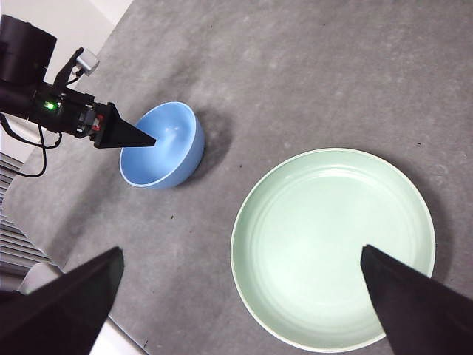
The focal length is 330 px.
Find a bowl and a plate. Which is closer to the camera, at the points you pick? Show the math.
Bowl: pixel (174, 144), depth ≈ 51.8 cm
Plate: pixel (333, 244), depth ≈ 34.1 cm
Depths: 34.1 < 51.8
Closer to the camera: plate
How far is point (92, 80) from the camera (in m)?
0.760
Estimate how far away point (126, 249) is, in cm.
48.0
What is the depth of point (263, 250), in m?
0.371
